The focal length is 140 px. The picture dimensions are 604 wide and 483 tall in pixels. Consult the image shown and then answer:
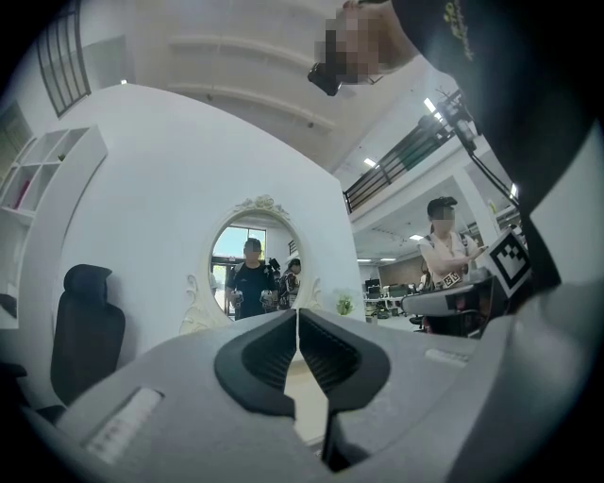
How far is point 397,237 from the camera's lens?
428.3cm

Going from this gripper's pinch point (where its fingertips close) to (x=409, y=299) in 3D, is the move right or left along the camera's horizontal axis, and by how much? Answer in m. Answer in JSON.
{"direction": "right", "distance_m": 0.138}

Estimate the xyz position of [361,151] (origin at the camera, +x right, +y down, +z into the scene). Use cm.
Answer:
(211.4, -303.0, 417.7)

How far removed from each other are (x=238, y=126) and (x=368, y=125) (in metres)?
4.468

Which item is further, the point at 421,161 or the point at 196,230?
the point at 421,161

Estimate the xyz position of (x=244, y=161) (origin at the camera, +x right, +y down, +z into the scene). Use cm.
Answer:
(-36.4, -51.9, 84.0)

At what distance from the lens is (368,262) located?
5.834 metres

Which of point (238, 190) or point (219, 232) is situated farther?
point (238, 190)

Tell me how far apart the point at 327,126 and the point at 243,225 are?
15.552ft

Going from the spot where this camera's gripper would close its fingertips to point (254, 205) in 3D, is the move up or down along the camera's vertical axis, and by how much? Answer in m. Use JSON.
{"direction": "up", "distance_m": 0.238}

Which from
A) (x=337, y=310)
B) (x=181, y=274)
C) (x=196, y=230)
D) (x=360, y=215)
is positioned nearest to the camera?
(x=181, y=274)

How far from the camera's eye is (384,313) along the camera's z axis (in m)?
4.805

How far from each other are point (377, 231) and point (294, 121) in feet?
13.391

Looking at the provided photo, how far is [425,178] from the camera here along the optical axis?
199.7 cm

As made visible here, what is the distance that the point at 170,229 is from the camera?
52.9cm

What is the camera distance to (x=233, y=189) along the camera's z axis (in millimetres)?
731

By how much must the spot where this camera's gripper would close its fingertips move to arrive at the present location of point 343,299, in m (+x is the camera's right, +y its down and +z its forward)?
(0.203, 0.239, 0.542)

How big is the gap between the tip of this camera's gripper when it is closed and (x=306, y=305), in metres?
0.615

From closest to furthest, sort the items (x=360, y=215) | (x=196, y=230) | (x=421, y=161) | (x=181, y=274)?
(x=181, y=274) < (x=196, y=230) < (x=421, y=161) < (x=360, y=215)

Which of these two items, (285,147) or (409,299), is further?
(285,147)

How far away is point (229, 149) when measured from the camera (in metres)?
0.825

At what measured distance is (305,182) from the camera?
40.15 inches

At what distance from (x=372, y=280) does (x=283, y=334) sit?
271.10 inches

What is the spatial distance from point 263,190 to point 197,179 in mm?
385

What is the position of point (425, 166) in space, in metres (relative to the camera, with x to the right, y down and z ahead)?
(2.259, -1.330, 1.908)

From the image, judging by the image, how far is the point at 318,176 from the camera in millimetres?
1129

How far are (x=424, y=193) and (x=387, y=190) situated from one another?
0.786 meters
